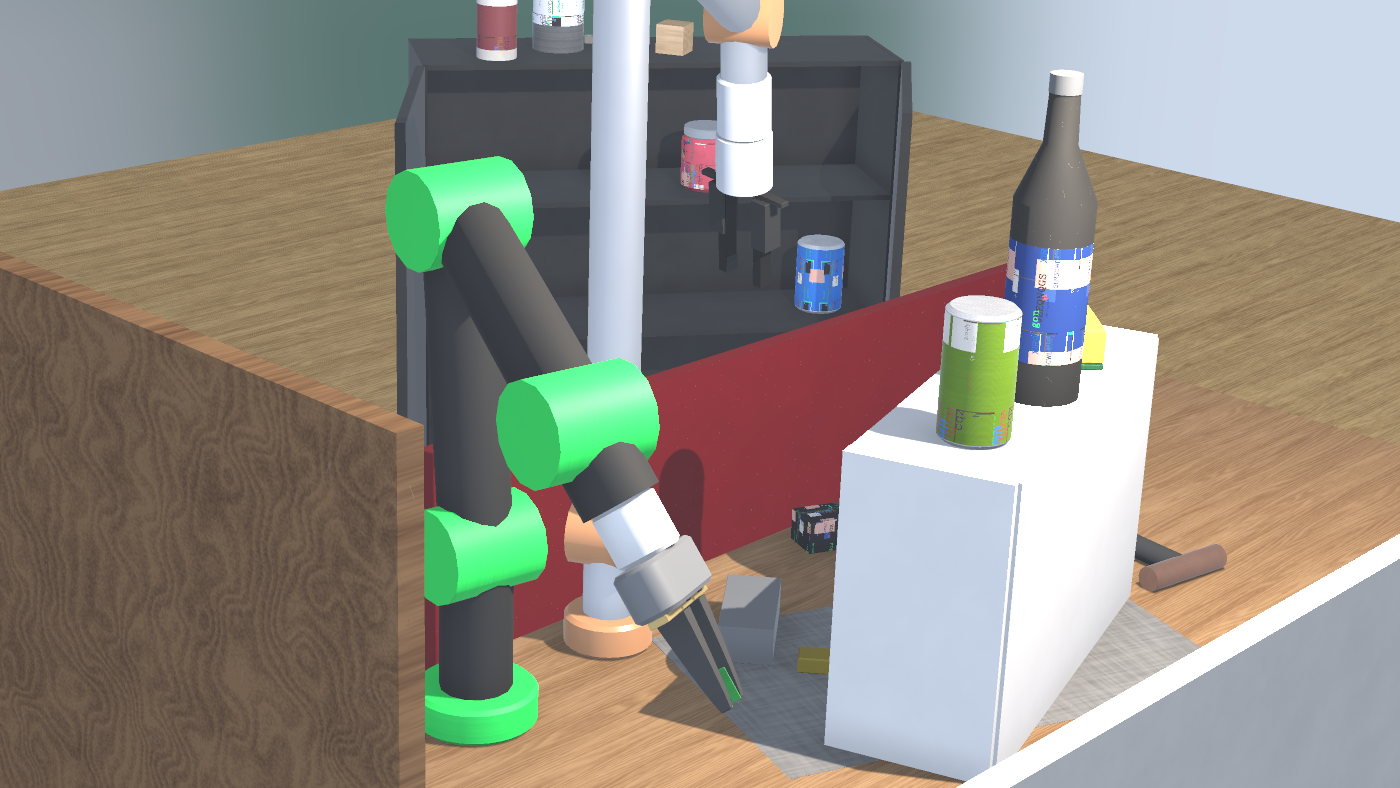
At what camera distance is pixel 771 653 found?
7.214 ft

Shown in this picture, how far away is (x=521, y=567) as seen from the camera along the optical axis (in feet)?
6.596

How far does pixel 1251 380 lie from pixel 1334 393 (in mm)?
188

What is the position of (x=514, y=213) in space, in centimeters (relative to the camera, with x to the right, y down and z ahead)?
(-15.7, -15.3, 192.7)

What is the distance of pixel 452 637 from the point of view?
2.025 metres

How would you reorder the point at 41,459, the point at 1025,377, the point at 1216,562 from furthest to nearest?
the point at 1216,562
the point at 1025,377
the point at 41,459

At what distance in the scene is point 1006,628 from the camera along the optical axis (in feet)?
6.411

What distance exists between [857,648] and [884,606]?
0.051 m

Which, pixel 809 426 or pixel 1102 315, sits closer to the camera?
pixel 809 426

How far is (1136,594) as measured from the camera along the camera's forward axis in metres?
2.391

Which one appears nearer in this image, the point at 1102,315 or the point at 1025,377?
the point at 1025,377

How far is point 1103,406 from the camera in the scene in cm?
212.3

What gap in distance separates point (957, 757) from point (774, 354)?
0.781m

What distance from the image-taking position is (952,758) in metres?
2.006

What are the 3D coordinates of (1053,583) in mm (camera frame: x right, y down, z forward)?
(321, 172, 2069)

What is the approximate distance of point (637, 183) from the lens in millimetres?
2059

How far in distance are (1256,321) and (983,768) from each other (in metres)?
3.912

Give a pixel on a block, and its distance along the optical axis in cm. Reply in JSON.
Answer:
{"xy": [750, 618], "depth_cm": 221.3}
